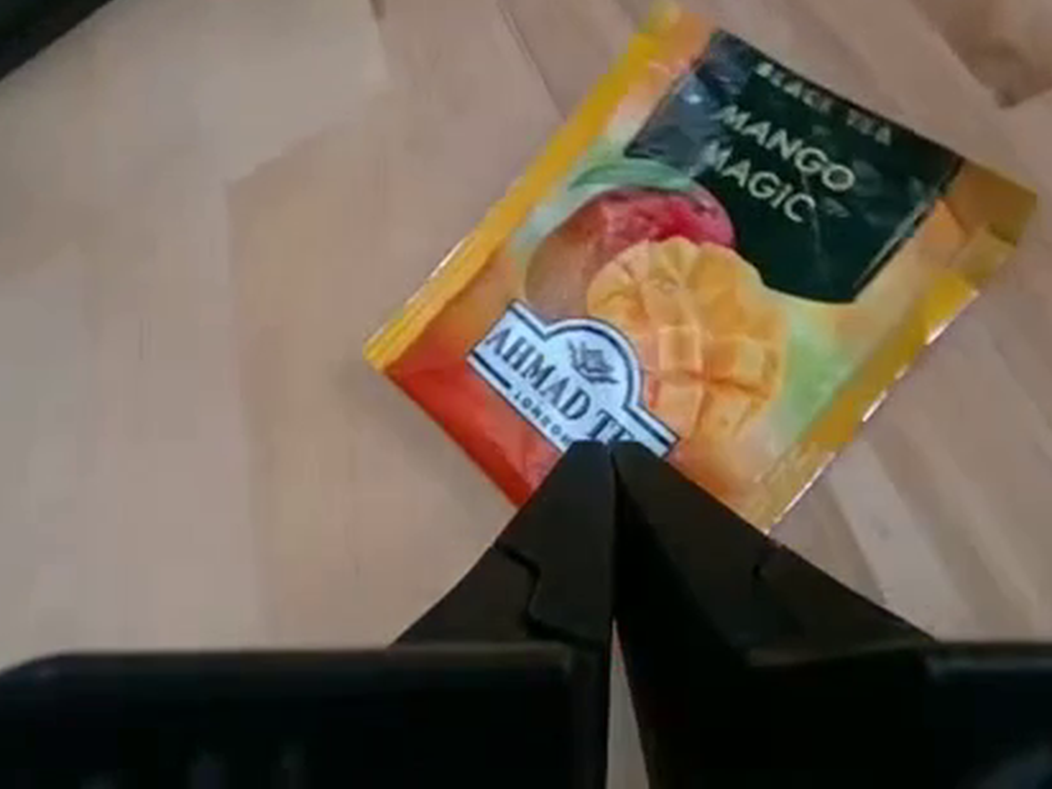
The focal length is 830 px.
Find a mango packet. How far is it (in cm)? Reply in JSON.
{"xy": [698, 289], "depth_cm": 11.0}
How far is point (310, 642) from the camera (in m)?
0.116
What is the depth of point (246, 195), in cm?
16.4
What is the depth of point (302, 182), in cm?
15.7
